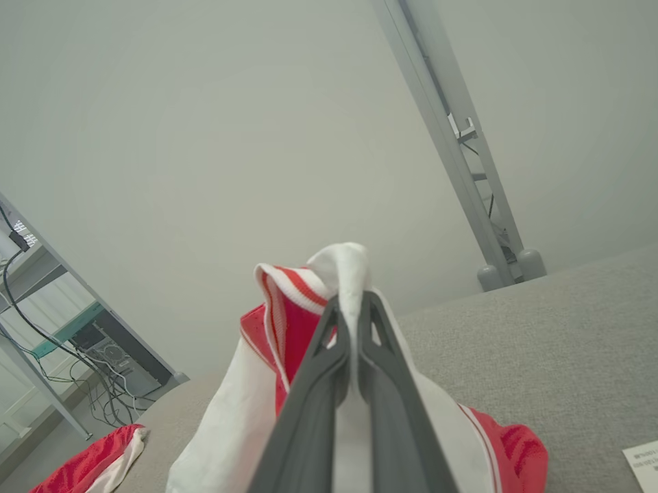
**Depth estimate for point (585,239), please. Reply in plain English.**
In camera coordinates, point (585,239) has a depth of 55.8 cm.

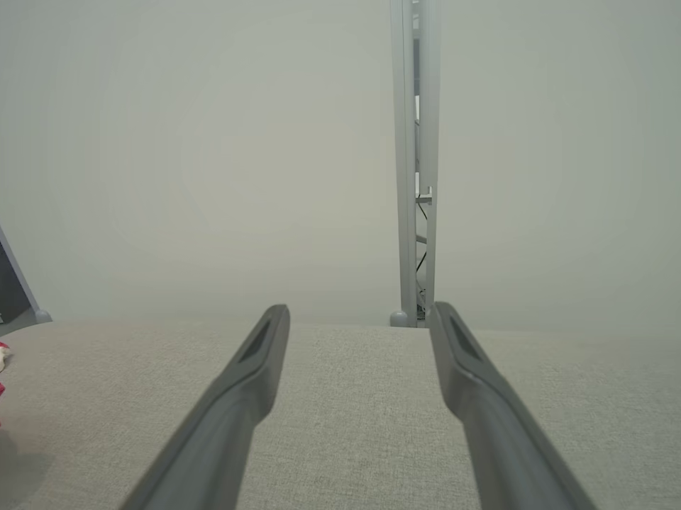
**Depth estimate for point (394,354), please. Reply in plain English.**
In camera coordinates, point (394,354) has a depth of 40.5 cm.

